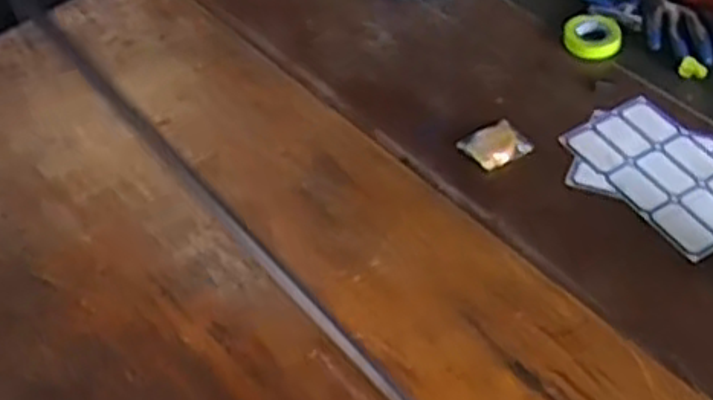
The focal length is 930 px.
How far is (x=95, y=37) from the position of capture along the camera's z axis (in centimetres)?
122.2

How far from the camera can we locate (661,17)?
110.1cm

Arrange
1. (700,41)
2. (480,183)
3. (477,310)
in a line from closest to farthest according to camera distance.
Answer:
1. (477,310)
2. (480,183)
3. (700,41)

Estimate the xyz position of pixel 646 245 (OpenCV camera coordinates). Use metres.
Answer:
(0.285, 0.044, 0.884)

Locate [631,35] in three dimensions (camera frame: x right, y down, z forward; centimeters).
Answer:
(33.2, -19.9, 109.7)

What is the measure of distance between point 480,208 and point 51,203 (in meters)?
0.45

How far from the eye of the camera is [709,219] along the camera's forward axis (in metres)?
0.89

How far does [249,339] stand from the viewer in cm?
85.9

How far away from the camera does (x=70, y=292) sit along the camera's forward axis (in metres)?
0.93

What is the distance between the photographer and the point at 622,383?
2.529 feet

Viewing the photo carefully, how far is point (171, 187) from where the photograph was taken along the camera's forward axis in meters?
1.01

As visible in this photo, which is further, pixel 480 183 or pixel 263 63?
pixel 263 63

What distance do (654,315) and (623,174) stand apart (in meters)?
0.17

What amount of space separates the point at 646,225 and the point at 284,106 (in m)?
0.44

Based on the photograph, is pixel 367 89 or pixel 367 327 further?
pixel 367 89

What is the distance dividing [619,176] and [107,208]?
53.3 cm

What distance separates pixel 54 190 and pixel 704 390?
0.69 meters

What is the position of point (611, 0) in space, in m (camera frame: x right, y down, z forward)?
(0.319, -0.250, 1.141)

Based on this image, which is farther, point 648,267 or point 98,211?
point 98,211

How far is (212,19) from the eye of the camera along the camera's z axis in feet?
3.98

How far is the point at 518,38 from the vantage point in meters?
1.12

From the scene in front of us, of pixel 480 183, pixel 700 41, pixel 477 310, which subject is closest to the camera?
pixel 477 310

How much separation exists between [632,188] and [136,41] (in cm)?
64.9
